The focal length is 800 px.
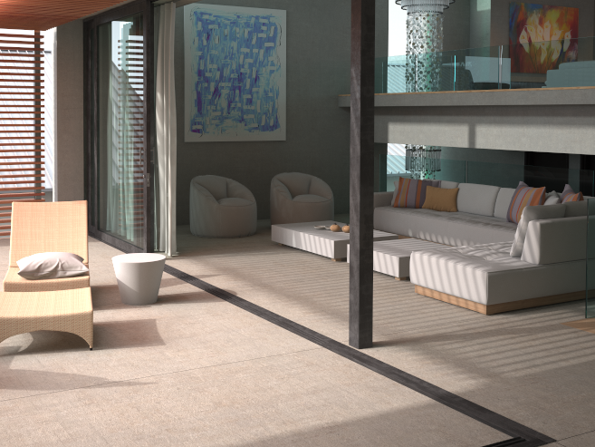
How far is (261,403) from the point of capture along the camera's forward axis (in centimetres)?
478

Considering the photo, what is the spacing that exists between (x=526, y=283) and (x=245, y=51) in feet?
21.7

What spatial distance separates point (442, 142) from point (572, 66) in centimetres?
253

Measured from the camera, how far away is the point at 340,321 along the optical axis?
257 inches

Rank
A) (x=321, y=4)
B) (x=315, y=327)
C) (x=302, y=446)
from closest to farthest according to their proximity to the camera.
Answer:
(x=302, y=446)
(x=315, y=327)
(x=321, y=4)

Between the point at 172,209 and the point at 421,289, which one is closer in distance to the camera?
the point at 421,289

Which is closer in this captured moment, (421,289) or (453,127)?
(421,289)

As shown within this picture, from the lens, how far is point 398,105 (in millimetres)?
11693

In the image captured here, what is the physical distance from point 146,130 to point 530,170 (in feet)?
16.9

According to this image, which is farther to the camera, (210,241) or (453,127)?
(453,127)

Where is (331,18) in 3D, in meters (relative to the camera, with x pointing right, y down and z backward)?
(0.56, -3.33, -12.79)

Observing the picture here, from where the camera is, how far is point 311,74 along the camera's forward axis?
12.7m

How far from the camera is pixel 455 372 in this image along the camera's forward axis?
17.4 ft

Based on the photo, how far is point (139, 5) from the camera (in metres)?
8.80

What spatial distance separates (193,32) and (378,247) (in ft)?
16.1

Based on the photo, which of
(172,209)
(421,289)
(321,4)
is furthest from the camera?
(321,4)

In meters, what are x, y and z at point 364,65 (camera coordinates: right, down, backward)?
(0.47, -1.10, -5.52)

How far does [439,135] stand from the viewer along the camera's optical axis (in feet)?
37.5

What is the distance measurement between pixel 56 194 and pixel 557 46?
6787 mm

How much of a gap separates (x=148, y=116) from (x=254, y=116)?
143 inches

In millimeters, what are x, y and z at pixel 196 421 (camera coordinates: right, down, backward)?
(-556, 1071, -4493)

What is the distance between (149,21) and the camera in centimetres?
868

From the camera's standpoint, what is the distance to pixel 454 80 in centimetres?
1094
